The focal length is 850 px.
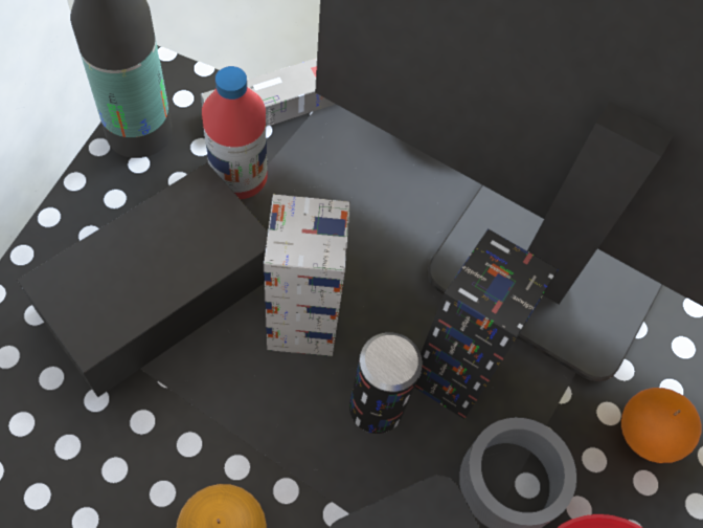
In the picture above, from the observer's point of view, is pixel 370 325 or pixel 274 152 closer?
pixel 370 325

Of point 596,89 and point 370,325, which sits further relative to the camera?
point 370,325

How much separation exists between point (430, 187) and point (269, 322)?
10.84 inches

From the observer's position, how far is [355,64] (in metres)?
0.83

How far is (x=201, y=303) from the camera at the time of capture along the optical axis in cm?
82.6

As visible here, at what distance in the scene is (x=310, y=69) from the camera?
984mm

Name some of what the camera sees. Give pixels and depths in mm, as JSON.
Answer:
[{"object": "monitor", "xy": [535, 118], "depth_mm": 746}, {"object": "box", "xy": [480, 321], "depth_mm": 671}, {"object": "can", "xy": [384, 381], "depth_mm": 715}, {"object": "bottle", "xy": [236, 133], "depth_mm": 837}]

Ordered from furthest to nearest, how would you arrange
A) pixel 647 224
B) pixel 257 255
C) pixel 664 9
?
1. pixel 257 255
2. pixel 647 224
3. pixel 664 9

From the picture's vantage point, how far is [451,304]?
678mm

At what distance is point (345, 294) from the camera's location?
0.90 metres

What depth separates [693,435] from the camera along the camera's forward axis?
795mm

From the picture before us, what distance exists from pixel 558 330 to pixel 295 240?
327 mm

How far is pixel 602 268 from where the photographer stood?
923 mm

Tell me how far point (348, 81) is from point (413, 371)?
1.007ft

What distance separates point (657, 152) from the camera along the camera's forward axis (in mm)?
662

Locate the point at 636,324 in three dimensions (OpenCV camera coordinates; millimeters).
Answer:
(295, 62, 896)

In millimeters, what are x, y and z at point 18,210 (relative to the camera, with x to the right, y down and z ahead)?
(-452, -73, 1145)

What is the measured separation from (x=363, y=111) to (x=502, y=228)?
202mm
